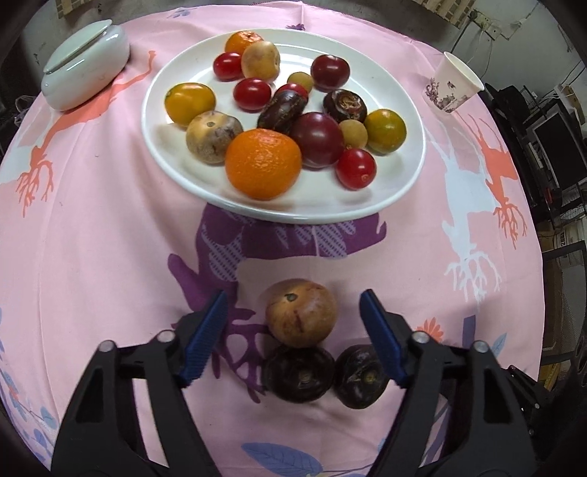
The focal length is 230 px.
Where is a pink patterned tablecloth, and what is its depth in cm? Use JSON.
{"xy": [110, 220], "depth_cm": 13.0}
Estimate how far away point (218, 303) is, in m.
0.097
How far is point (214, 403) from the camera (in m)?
0.114
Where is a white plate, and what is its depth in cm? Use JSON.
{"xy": [372, 199], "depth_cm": 14.6}
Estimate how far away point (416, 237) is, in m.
0.176
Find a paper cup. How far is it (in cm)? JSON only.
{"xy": [453, 88], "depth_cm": 19.2}
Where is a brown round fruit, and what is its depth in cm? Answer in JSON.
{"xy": [301, 317], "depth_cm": 10.9}
